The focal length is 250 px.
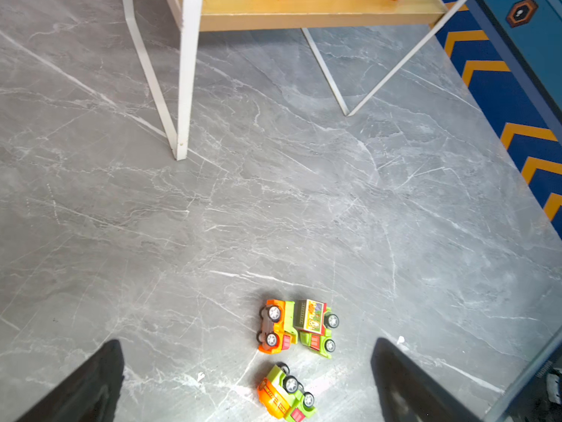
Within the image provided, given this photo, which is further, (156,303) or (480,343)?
(480,343)

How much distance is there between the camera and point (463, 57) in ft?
2.210

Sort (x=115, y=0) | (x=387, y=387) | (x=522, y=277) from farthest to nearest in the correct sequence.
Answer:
(x=522, y=277) > (x=115, y=0) > (x=387, y=387)

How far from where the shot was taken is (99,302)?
0.703 feet

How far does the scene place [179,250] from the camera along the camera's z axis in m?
0.258

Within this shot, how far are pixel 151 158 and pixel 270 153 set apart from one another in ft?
0.496

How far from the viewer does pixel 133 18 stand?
31.3 centimetres

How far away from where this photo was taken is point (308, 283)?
31.1 cm

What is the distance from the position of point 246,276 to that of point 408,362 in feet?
0.689

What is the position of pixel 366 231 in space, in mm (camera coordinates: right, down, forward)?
(116, 26, 373)

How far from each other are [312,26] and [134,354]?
30.5 cm

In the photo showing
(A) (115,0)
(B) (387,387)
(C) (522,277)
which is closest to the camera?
(B) (387,387)

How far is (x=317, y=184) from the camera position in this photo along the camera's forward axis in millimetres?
362

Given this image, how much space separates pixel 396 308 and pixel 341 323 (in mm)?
88

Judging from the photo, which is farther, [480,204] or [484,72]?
[484,72]

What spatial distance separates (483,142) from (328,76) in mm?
367

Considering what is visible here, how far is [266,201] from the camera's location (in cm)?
32.0

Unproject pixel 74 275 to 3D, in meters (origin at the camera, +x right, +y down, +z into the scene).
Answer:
(-0.190, 0.056, 0.211)

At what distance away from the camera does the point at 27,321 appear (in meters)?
0.188

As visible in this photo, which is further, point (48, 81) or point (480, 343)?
point (480, 343)

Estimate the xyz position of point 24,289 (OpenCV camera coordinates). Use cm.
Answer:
(-22.1, 6.4, 19.3)

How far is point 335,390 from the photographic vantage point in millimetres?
287

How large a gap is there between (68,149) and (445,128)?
61.8 cm
